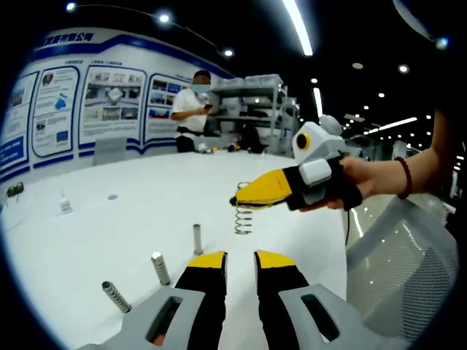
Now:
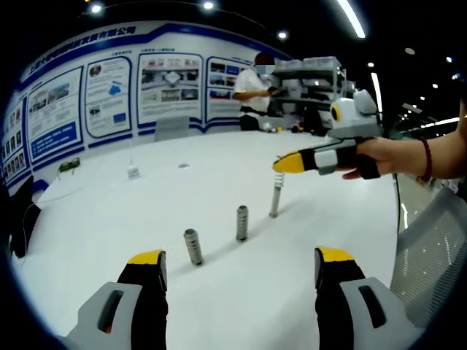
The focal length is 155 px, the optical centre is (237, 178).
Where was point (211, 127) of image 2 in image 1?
[149, 148]
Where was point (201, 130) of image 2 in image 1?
[138, 151]
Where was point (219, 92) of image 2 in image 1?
[158, 112]
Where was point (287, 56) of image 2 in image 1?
[230, 74]
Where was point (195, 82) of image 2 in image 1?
[136, 100]
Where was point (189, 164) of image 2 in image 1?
[118, 195]
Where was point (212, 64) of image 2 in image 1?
[155, 81]
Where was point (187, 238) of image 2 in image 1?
[106, 291]
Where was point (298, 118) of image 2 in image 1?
[236, 136]
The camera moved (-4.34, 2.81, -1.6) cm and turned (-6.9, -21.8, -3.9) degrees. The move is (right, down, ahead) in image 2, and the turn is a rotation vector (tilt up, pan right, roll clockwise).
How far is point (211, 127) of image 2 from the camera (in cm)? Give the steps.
Same point in image 1: (149, 148)
Lens distortion: too large to triangulate
Depth ≈ 237.2 cm
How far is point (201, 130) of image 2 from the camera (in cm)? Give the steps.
Same point in image 1: (138, 151)
Lens distortion: too large to triangulate
Depth ≈ 228.2 cm
